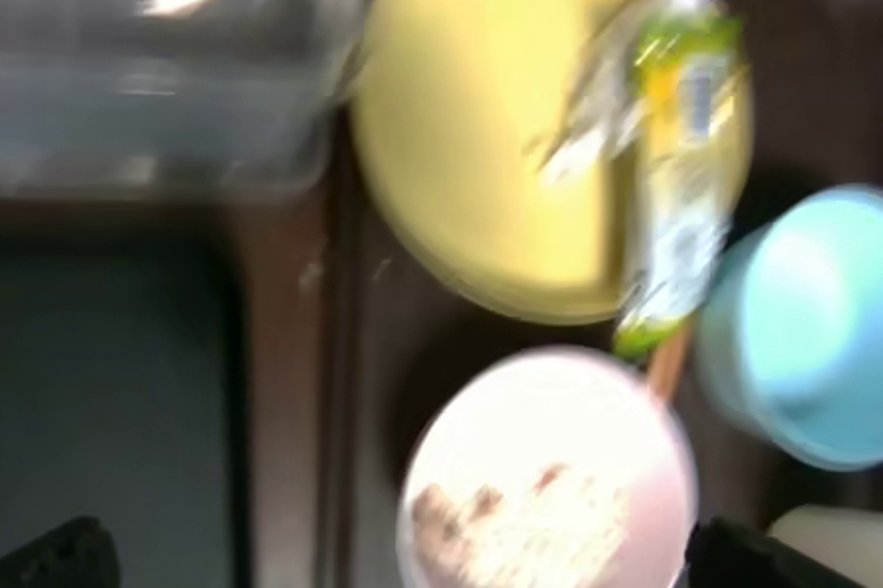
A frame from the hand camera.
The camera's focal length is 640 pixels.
**I need to know whether the white bowl seen at (543, 512) is less than 10 in from the hand's fingertips. Answer yes or no.**
yes

